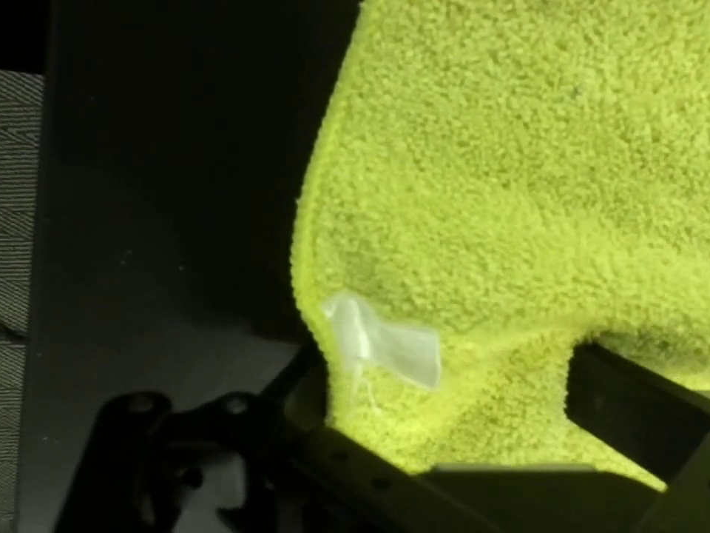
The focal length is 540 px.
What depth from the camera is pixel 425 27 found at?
12.6cm

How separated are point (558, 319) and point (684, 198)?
0.141ft

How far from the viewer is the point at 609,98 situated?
0.131 m

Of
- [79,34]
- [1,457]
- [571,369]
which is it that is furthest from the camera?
[1,457]

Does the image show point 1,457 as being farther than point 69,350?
Yes

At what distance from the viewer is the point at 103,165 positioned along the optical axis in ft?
0.455

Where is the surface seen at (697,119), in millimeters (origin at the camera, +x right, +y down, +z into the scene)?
(82, -35, 132)

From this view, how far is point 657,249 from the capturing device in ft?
0.464

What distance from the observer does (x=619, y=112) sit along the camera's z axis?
13.2 cm

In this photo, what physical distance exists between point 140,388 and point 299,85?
0.317 ft

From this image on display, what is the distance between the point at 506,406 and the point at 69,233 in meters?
0.129

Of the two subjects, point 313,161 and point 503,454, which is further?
point 503,454

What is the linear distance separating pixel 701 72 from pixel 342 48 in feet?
0.277

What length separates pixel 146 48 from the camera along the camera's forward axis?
0.429 feet

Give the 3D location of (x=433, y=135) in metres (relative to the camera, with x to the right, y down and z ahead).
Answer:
(0.019, -0.032, 0.133)

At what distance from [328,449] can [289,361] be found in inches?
1.73

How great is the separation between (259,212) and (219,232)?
1.2 centimetres

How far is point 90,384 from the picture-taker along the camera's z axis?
15.7 centimetres

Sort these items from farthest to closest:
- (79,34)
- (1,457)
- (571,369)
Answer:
1. (1,457)
2. (571,369)
3. (79,34)

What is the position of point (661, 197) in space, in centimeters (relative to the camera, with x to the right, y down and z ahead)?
(7.7, -1.7, 13.8)

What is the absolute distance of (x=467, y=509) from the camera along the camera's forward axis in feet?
0.250

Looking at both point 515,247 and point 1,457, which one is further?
point 1,457

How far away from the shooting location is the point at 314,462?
0.088m
